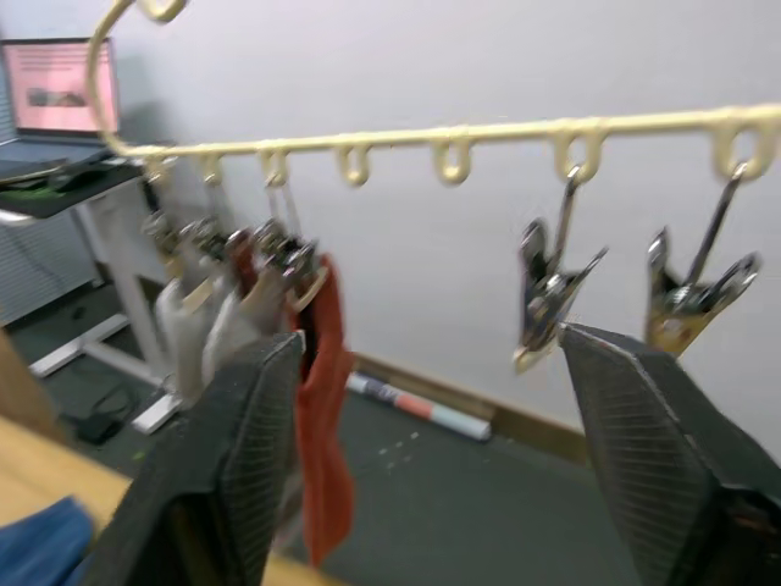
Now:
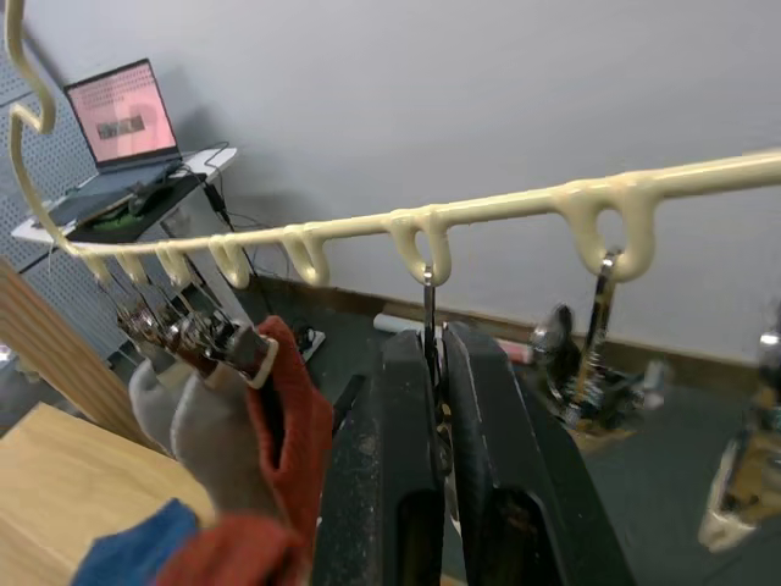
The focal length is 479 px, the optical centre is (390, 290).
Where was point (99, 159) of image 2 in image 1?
[21, 125]
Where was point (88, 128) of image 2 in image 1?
[17, 90]
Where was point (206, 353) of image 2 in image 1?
moved
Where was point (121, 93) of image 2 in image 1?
[68, 64]
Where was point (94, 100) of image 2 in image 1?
[33, 63]
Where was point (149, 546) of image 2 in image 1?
[27, 550]
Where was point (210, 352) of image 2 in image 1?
moved
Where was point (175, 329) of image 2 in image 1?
moved
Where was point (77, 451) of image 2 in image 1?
out of view
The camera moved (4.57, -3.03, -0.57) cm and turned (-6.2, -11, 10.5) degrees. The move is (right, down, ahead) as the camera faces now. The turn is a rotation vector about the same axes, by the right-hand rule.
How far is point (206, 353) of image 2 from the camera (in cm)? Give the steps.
Match in image 1: it moved, so can't triangulate
Estimated depth ≈ 18.5 cm
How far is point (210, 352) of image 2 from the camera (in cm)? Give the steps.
Match in image 1: it moved, so can't triangulate
Estimated depth ≈ 18.2 cm
